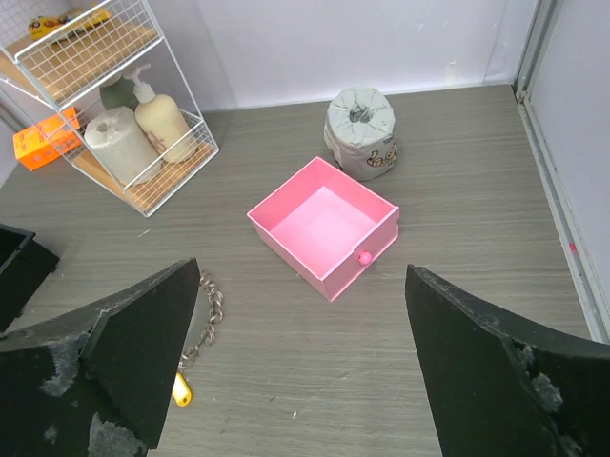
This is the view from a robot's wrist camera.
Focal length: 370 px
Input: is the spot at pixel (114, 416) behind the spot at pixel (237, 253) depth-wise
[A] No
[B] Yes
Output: [A]
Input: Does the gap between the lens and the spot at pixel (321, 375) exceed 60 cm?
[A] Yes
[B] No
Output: [B]
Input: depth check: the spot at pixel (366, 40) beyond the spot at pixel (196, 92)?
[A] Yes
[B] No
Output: [B]
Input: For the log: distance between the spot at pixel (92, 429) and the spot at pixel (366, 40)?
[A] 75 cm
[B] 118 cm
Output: [A]
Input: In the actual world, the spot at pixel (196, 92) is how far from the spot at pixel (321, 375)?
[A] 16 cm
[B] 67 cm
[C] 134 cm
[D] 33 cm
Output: [B]
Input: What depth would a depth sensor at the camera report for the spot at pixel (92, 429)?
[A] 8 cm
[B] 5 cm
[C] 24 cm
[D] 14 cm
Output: [A]
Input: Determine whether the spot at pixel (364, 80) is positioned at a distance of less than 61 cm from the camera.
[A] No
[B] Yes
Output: [A]
